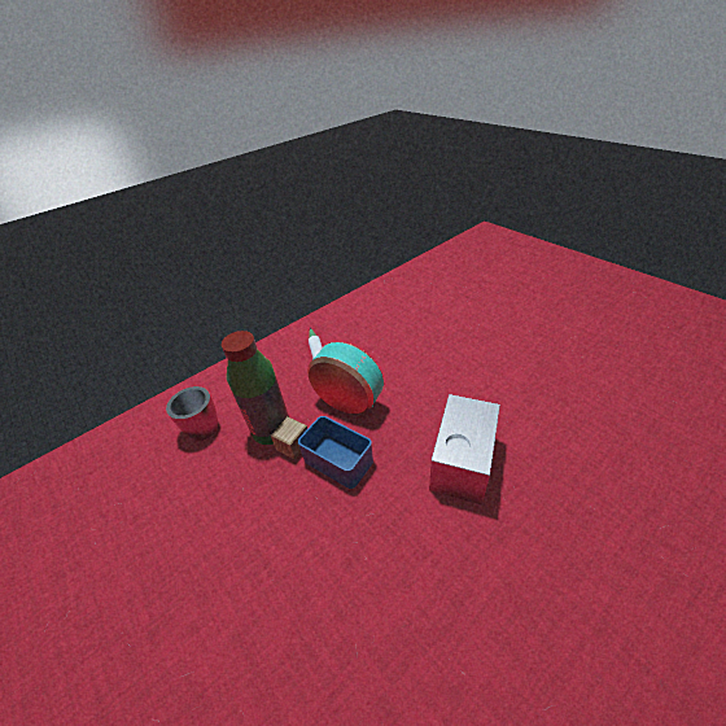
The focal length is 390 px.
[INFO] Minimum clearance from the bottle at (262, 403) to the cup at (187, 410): 35 mm
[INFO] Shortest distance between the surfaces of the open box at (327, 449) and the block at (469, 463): 63 mm
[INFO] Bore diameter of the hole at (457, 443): 22 mm
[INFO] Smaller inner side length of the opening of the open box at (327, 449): 39 mm
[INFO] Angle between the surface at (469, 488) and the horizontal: 90 degrees
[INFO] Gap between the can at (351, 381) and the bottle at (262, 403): 36 mm
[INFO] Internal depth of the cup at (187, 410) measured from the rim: 44 mm
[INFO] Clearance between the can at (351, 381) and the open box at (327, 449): 33 mm
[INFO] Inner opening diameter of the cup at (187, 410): 38 mm
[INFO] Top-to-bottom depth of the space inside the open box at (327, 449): 32 mm
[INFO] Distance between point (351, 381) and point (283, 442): 96 mm
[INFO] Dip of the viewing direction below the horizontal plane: 43 degrees
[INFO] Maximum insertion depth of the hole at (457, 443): 5 mm
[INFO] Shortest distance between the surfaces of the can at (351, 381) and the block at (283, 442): 48 mm
